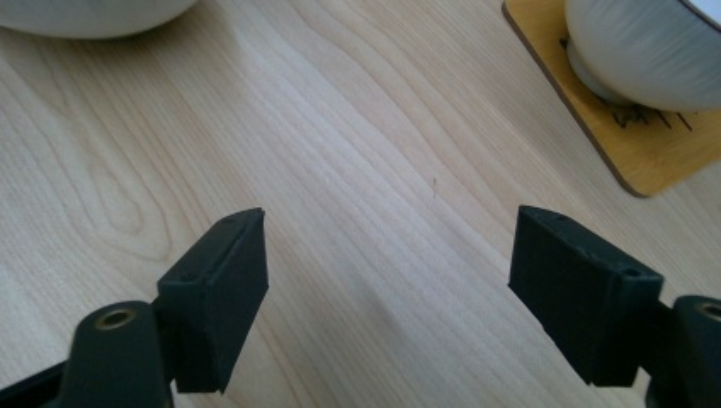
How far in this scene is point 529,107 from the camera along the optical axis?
7.68 inches

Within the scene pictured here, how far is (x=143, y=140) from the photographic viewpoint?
140 millimetres

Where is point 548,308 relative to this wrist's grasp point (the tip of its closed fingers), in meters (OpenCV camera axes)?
(0.034, 0.017, -0.029)

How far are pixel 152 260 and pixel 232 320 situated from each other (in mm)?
71

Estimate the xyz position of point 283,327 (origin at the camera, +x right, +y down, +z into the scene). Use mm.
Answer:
(-27, 43, 130)

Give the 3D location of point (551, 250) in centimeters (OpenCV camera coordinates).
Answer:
(4.3, 1.0, 8.2)

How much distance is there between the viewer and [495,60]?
0.202 meters

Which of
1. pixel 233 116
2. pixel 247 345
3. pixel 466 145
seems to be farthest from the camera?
pixel 466 145

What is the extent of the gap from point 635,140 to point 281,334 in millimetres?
208

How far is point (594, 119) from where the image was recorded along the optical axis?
200 millimetres

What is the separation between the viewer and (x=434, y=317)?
5.65 inches

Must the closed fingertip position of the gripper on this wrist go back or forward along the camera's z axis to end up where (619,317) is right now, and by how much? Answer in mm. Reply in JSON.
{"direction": "back", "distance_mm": 46}

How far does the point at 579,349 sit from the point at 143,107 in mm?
162

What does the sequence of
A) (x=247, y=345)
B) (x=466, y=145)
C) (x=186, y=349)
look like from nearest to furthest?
1. (x=186, y=349)
2. (x=247, y=345)
3. (x=466, y=145)

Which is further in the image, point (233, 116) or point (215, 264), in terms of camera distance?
point (233, 116)

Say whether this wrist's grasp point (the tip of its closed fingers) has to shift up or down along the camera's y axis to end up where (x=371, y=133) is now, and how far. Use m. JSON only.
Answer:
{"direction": "up", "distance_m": 0.038}

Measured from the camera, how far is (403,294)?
0.471 ft

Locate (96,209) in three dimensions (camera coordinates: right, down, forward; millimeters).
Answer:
(-92, 2, 128)

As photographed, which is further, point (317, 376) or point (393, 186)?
point (393, 186)

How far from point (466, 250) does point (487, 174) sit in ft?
0.131

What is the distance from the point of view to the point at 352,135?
16.3 centimetres

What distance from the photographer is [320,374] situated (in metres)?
0.127

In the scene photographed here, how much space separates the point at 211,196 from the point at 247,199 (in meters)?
0.013

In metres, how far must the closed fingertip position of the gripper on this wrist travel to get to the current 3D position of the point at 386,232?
0.039

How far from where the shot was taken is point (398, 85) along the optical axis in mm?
179

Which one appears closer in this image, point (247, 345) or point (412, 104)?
point (247, 345)

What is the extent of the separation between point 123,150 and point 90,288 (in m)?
0.051
